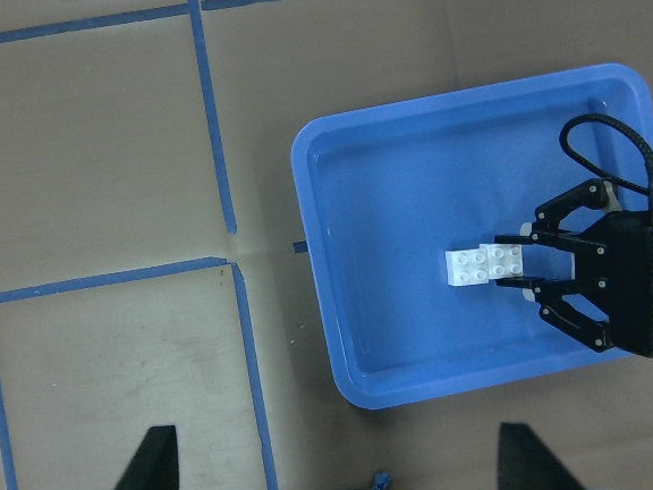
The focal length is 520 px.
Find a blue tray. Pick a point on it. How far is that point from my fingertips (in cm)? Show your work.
Where the fingertips would meet: pixel (340, 429), depth ≈ 16.0 cm
Blue tray: pixel (408, 182), depth ≈ 50.1 cm
Ahead = object depth - fingertip depth = 50.1 - 16.0 = 34.1 cm
Right of the fingertips ≈ 9.0 cm
Down from the fingertips ≈ -11.2 cm
Distance = √(ahead² + right² + down²) = √(34.1² + 9.0² + (-11.2)²) = 37.0 cm
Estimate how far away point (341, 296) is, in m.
0.498
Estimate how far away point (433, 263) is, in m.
0.501
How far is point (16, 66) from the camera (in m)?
0.491
